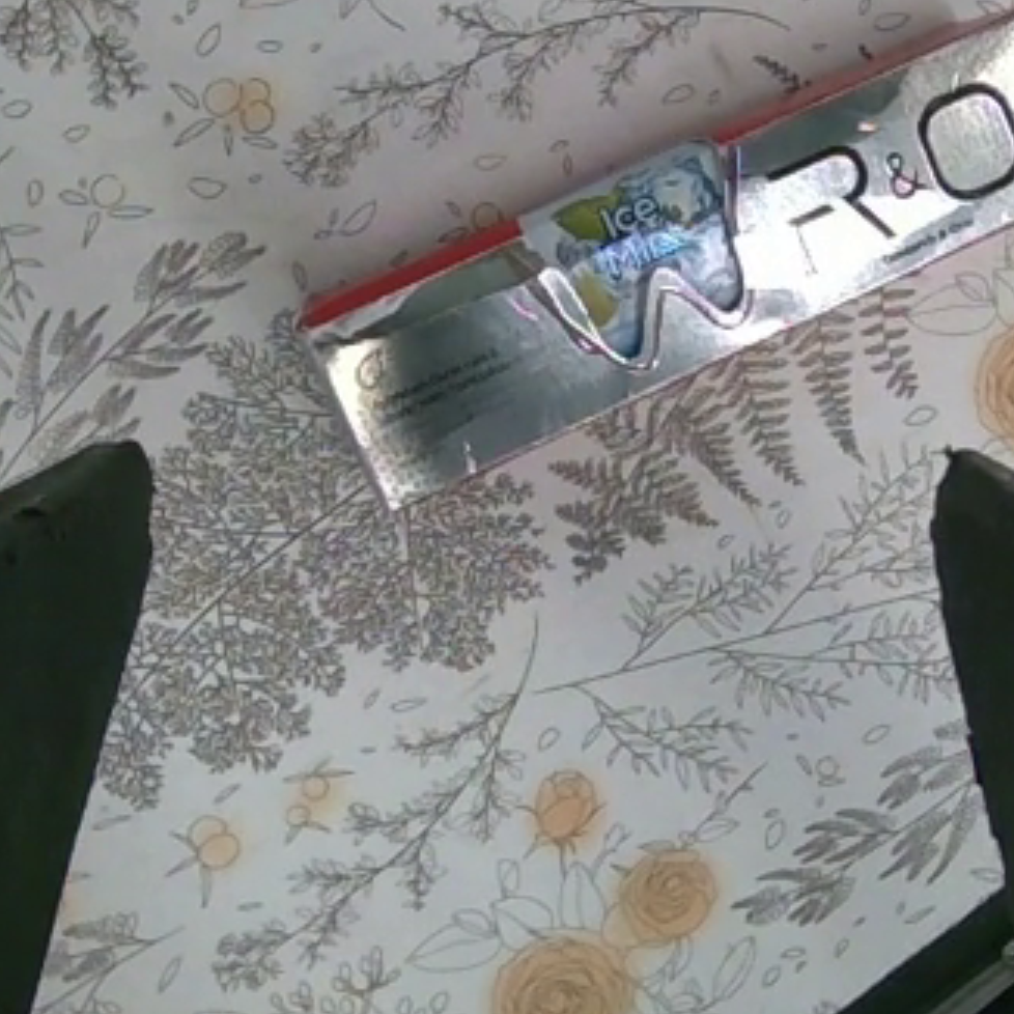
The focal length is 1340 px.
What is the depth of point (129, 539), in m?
0.14
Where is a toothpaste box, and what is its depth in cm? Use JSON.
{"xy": [713, 247], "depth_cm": 31.0}
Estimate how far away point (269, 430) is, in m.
0.34
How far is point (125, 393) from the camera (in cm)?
33.9
